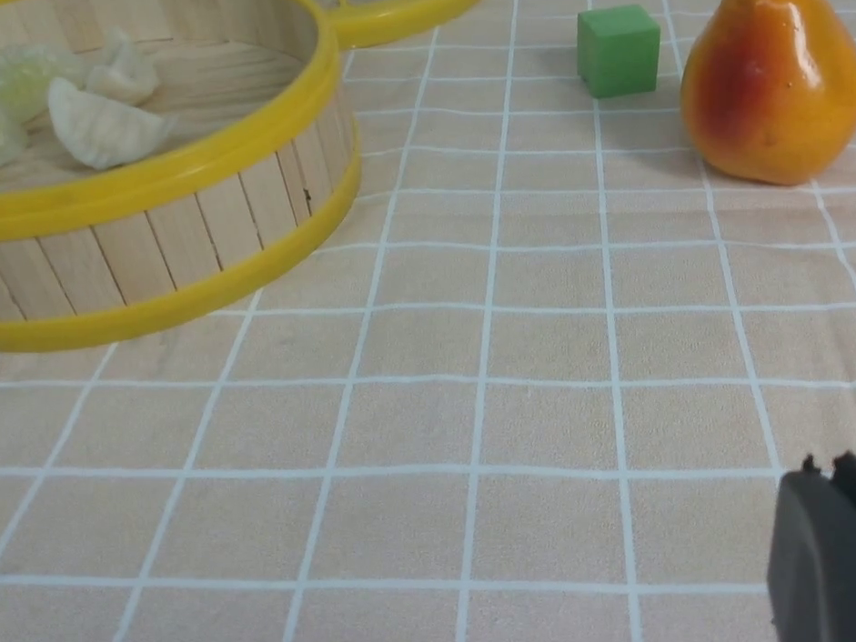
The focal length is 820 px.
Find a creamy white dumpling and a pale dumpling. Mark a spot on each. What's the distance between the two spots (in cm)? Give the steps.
Creamy white dumpling: at (111, 134), depth ≈ 35.6 cm
Pale dumpling: at (124, 77), depth ≈ 38.6 cm
Gap in the image plane ≈ 3.4 cm
Depth gap = 38.6 - 35.6 = 3.0 cm
Distance = √(gap in the image plane² + depth gap²) = √(3.4² + 3.0²) = 4.5 cm
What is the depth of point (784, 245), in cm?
35.0
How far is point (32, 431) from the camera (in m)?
0.293
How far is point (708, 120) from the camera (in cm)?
36.6
